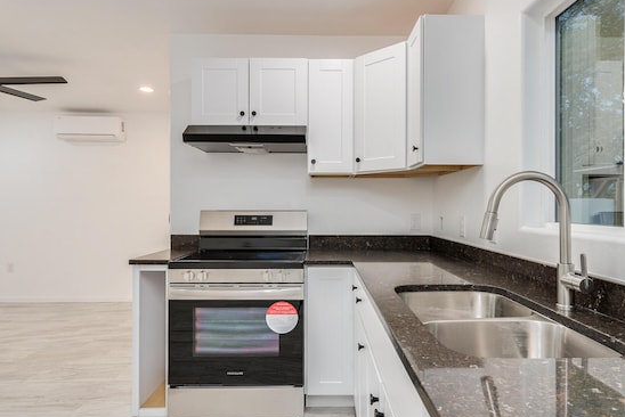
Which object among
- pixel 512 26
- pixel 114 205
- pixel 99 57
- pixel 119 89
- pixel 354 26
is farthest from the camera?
pixel 114 205

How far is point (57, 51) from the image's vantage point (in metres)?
3.29

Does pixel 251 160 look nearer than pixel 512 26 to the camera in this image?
No

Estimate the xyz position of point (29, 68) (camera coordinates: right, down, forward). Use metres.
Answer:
(-2.56, -1.27, 3.69)

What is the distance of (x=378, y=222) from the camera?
295cm

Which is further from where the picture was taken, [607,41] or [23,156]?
[23,156]

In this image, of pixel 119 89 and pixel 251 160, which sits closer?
pixel 251 160

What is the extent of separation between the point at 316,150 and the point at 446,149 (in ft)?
2.90

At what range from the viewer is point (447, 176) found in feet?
8.51

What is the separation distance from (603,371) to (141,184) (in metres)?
5.28

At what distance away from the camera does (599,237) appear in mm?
1174

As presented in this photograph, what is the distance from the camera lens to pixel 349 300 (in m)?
2.27

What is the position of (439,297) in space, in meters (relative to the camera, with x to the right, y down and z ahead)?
(0.49, 0.34, 1.49)

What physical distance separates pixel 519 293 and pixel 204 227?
83.6 inches

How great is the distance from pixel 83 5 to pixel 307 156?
168cm

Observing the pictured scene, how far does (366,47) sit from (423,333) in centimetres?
249

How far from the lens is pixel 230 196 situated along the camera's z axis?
295 cm

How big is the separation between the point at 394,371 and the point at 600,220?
901mm

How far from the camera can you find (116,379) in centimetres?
280

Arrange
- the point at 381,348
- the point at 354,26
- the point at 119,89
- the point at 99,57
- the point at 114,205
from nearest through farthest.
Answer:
the point at 381,348 → the point at 354,26 → the point at 99,57 → the point at 119,89 → the point at 114,205

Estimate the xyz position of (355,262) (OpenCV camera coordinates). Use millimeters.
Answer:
(238, 298, 2170)

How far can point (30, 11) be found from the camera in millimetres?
2623

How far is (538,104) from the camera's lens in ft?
5.37
